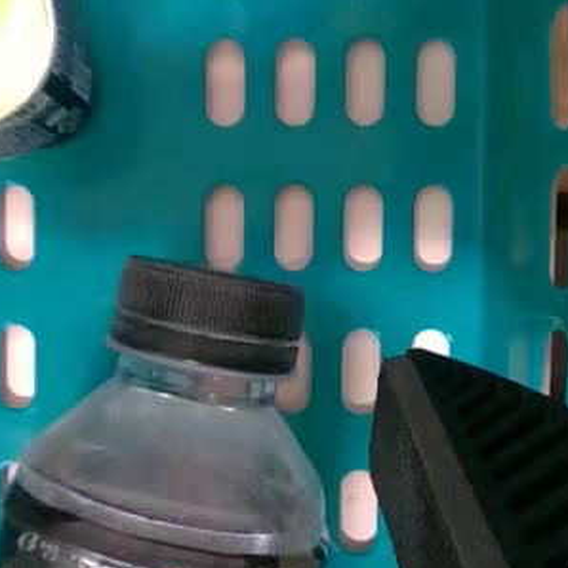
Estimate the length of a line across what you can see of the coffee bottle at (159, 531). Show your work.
Real span: about 6.2 cm
Endpoints: (3, 507), (325, 558)
Span in pixels = sqrt((325 - 3)^2 + (558 - 507)^2) = 326 px
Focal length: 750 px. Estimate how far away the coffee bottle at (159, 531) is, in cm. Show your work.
Distance from the camera = focal length * real span / span in pixels = 750 * 6.2 / 326 = 14.3 cm
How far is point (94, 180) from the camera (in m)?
0.197
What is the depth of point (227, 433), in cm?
14.5
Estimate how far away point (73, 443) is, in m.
0.144
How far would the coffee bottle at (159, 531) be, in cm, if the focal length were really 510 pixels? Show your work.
Distance from the camera = focal length * real span / span in pixels = 510 * 6.2 / 326 = 9.7 cm
